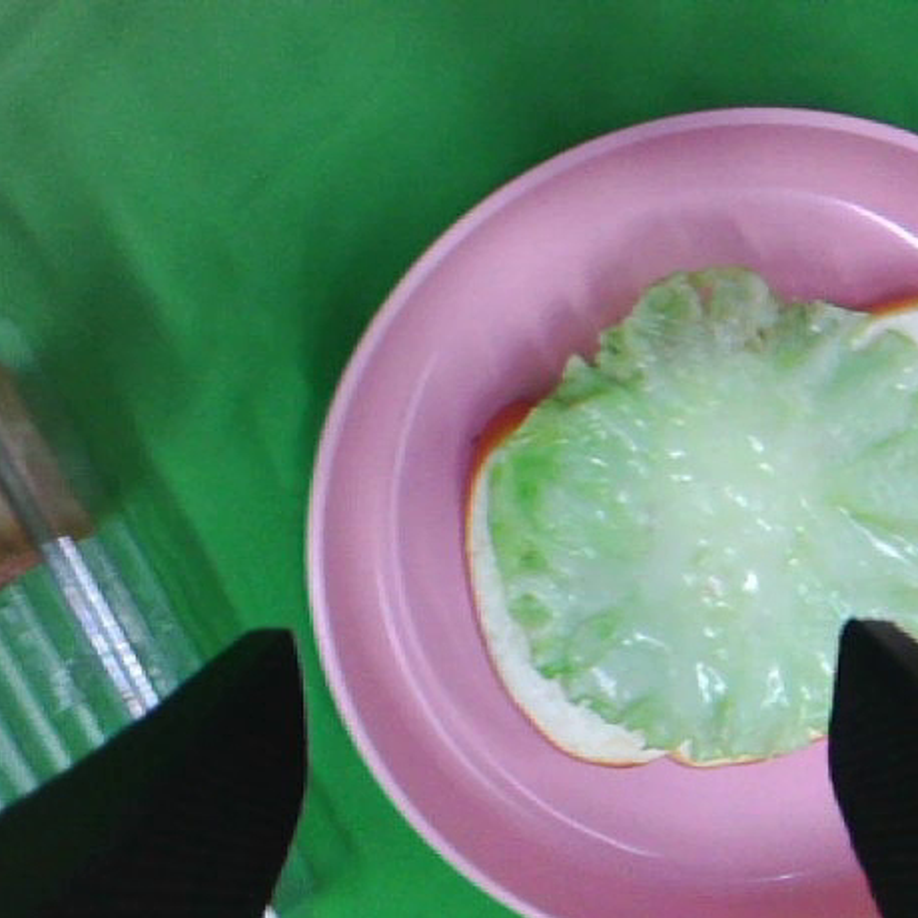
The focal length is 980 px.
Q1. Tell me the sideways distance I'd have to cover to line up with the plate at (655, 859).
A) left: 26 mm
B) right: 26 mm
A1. B)

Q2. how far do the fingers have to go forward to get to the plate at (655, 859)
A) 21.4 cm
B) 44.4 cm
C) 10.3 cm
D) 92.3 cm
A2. C)

